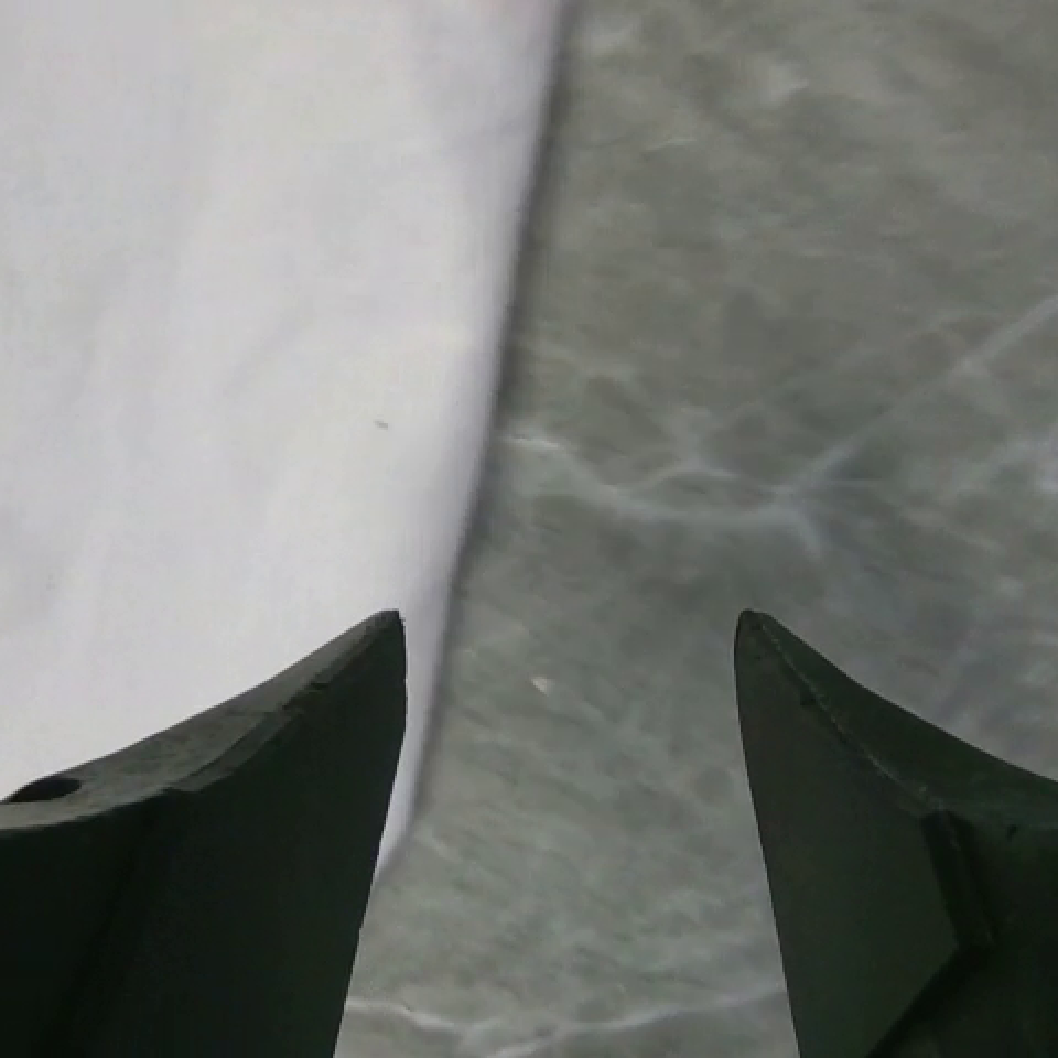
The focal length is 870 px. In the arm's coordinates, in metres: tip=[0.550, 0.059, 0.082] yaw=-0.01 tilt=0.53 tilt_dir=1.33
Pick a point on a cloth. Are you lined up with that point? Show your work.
Cloth: at (197, 241)
Going straight down, the gripper lands at: (544, 510)
Offset right in the picture ≈ -0.070 m
Offset up in the picture ≈ 0.062 m
Picture right, in the arm's axes = (cos(yaw), sin(yaw)) = (cos(-0.01), sin(-0.01)) = (1.000, -0.010)
Picture up, in the arm's axes = (-sin(yaw), cos(yaw)) = (0.010, 1.000)
Move = offset right × picture right + offset up × picture up = -0.070 × (1.000, -0.010) + 0.062 × (0.010, 1.000) = (-0.069, 0.063) m
Goal = tip + move = (0.550, 0.059) + (-0.069, 0.063) = (0.481, 0.122) m
Length of the move = √((-0.069)² + 0.063²) = 0.093 m
Lined up (within 0.02 m)? 0.093 ≥ 0.02, so no
